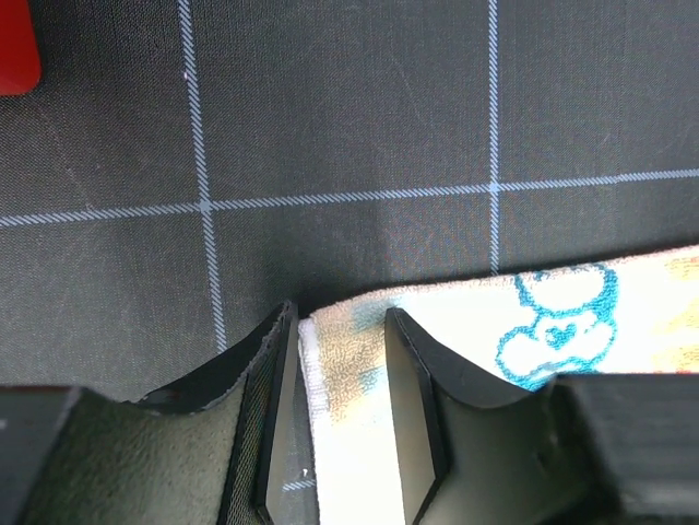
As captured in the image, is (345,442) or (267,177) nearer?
(267,177)

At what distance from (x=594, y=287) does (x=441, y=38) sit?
114 millimetres

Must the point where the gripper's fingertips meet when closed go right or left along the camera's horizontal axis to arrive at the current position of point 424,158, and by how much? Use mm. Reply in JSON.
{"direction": "right", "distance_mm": 30}

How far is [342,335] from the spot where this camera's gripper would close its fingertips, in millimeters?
11

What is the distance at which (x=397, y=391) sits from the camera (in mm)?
116

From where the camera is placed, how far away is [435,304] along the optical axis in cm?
16.2

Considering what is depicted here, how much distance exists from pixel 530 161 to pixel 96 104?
0.491 feet

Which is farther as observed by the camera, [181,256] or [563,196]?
[563,196]

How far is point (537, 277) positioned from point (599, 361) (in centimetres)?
5.0

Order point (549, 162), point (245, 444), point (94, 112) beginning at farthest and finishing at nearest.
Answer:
1. point (549, 162)
2. point (94, 112)
3. point (245, 444)

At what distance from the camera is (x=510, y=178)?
161 millimetres

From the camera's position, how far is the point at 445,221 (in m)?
0.16

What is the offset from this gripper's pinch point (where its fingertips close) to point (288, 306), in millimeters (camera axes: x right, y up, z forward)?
(-17, 4, -6)

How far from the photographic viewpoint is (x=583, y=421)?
0.03m

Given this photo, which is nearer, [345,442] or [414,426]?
[414,426]

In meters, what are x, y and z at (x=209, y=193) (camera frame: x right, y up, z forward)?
(-0.047, 0.024, 0.142)

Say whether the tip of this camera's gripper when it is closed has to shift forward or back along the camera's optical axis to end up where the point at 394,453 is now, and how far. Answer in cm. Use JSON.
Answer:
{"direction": "forward", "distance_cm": 2.0}

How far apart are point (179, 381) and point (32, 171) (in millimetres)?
95

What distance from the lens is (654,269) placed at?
0.18 metres

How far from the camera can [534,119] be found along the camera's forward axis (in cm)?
15.9

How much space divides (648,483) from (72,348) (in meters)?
0.16

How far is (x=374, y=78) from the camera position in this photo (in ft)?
0.48

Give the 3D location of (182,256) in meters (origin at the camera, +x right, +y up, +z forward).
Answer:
(-0.056, 0.003, 0.143)

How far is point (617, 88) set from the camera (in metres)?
0.16

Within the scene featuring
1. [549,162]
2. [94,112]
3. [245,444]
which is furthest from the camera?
[549,162]

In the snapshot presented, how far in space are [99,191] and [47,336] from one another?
0.166 feet

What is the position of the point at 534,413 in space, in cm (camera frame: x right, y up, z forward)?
(1.8, -1.4, 4.1)
